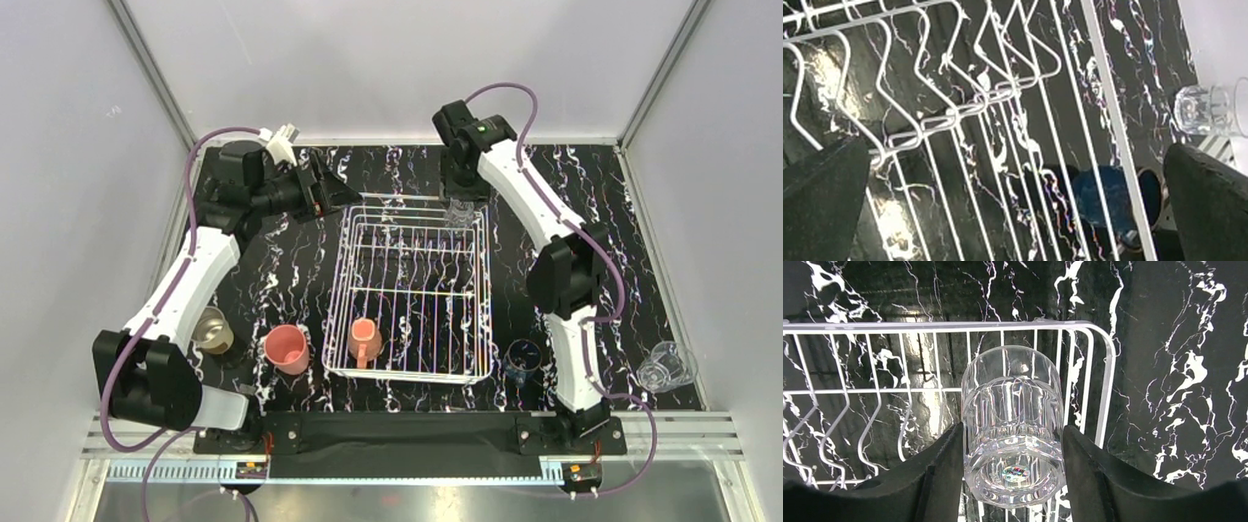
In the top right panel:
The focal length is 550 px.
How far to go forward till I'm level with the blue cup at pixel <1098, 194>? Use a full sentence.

Projected onto the approach axis, the distance from the fingertips to the blue cup at pixel <1098, 194> comes to 19.5cm.

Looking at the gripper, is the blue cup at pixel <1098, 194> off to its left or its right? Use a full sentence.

To reach the blue cup at pixel <1098, 194>, the hand has to go right.

